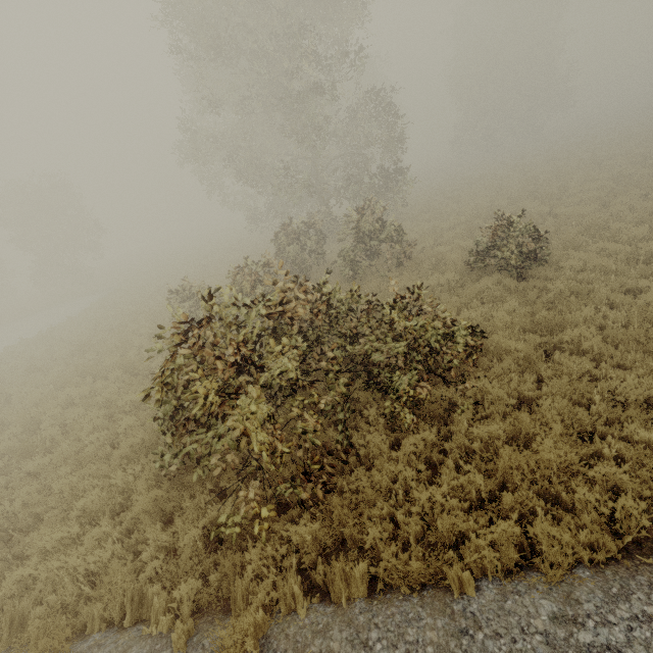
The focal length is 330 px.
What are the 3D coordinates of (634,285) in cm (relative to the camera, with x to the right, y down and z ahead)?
(759, -102, 805)

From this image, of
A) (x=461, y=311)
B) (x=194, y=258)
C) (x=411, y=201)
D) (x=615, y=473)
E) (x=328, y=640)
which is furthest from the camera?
(x=194, y=258)

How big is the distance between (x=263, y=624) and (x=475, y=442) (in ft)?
12.5

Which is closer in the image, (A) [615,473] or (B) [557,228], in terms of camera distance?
(A) [615,473]

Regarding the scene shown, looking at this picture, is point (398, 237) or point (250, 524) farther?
point (398, 237)

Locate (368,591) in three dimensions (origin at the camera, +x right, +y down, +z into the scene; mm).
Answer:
(523, 3269, 4031)

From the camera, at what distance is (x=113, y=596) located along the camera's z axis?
14.9 ft

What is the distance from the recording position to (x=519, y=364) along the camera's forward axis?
262 inches

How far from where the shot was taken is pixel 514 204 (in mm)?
17688

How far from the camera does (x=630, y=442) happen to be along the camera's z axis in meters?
4.93

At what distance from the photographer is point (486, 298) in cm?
952

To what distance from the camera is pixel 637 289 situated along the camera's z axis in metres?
8.10

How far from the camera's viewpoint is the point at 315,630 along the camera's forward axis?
3574mm

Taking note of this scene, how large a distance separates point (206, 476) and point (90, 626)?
2.31m

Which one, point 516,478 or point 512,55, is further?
point 512,55

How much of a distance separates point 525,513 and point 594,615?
49.2 inches

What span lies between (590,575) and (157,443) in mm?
7860

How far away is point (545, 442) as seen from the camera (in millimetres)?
4668

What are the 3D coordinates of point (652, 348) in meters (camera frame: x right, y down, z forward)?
(5.92, 0.40, 5.93)

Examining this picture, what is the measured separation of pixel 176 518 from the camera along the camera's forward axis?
5.60 m

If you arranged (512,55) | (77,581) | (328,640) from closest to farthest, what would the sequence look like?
(328,640) < (77,581) < (512,55)

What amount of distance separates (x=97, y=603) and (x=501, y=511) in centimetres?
547
